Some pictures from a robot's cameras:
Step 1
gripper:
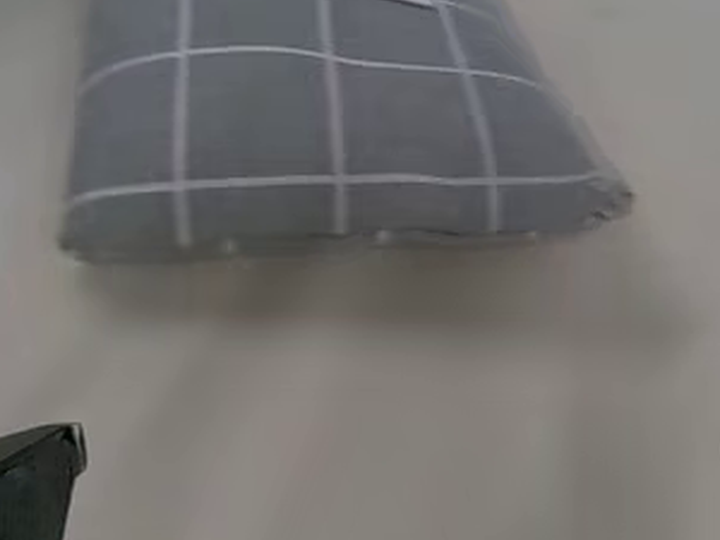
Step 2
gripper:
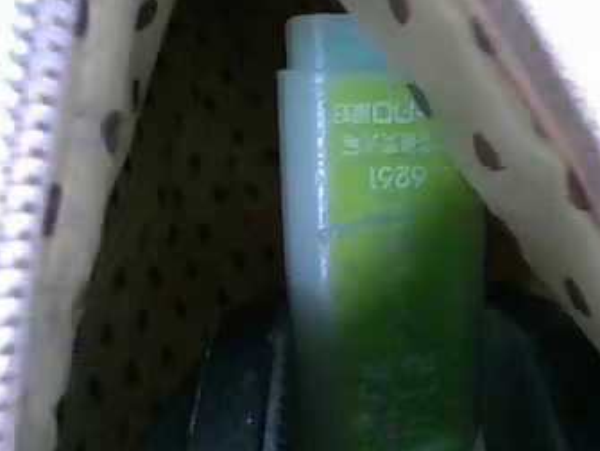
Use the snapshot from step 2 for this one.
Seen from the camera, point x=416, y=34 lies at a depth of 7 cm.
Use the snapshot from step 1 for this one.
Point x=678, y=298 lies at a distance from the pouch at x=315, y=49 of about 11 cm.
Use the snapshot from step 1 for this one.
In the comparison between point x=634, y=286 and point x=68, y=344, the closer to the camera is point x=68, y=344.
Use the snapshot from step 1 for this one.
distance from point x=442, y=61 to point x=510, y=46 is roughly 3 cm
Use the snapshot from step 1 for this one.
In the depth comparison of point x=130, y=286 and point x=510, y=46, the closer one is point x=130, y=286.
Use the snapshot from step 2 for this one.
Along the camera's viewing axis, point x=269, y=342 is 7 cm out.
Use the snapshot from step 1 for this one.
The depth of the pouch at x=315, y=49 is 24 cm.
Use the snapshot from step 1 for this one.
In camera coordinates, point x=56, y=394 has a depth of 20 cm.
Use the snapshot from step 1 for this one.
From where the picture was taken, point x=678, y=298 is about 24 cm away.
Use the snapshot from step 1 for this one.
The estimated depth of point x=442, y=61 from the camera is 26 cm.
